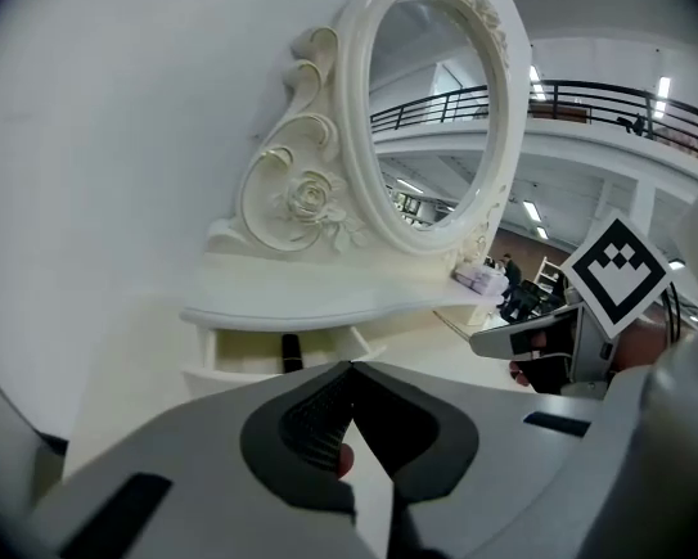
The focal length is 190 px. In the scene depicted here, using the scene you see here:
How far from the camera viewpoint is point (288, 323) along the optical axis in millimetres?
160

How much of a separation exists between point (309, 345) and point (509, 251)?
6611 mm

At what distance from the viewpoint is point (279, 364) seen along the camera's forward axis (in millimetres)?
194

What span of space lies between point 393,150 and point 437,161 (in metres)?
1.098

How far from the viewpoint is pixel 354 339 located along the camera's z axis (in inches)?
7.84

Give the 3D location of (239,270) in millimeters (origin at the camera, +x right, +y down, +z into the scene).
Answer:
(-126, -9, 207)

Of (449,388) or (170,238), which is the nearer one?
(449,388)

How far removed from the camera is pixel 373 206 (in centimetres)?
28.6

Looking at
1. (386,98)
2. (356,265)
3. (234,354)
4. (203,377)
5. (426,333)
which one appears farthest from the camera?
(386,98)

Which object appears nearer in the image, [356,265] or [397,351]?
[397,351]

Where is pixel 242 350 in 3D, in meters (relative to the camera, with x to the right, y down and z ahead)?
(-0.115, 0.078, 0.191)

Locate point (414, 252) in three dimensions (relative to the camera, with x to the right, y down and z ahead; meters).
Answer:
(0.134, -0.055, 0.384)

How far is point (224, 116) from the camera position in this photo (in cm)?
17.2

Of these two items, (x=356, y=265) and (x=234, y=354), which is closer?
(x=234, y=354)

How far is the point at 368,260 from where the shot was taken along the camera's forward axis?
34.8cm

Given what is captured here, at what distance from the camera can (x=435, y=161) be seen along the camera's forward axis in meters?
3.489

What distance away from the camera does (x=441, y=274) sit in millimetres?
490

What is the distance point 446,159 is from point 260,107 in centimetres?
431.6

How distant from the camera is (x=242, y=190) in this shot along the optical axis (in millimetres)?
199

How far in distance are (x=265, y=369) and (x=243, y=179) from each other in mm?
216

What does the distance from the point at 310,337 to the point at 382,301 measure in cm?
10.1

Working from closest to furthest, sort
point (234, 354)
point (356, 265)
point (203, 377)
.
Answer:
point (203, 377) < point (234, 354) < point (356, 265)

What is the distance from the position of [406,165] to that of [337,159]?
16.890 ft
